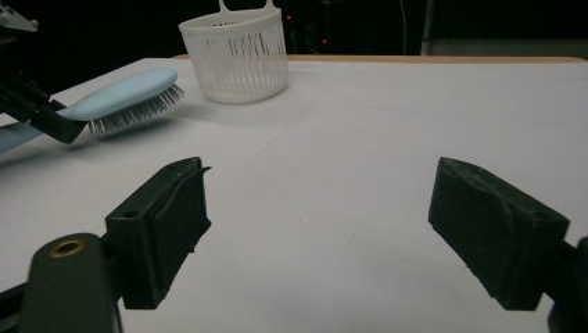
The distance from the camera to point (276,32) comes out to 0.352 meters.
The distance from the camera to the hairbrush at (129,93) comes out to 0.322 meters.
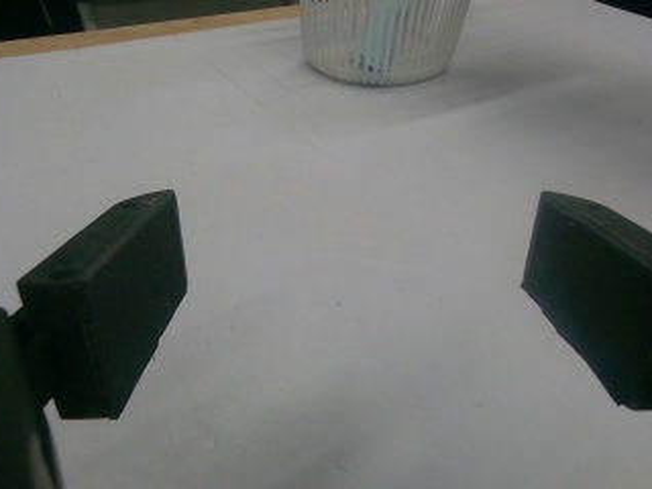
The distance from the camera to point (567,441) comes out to 0.141 meters.
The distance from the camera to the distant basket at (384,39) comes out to 0.306 meters.
